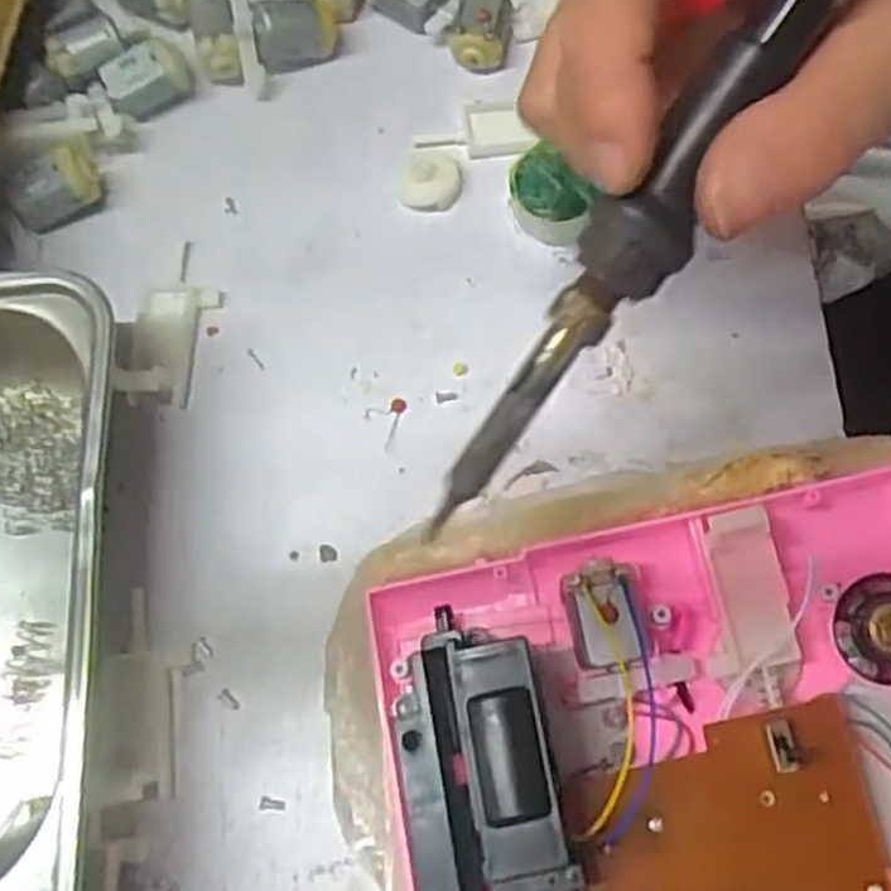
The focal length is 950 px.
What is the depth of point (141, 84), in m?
0.327
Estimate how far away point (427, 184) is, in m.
0.330
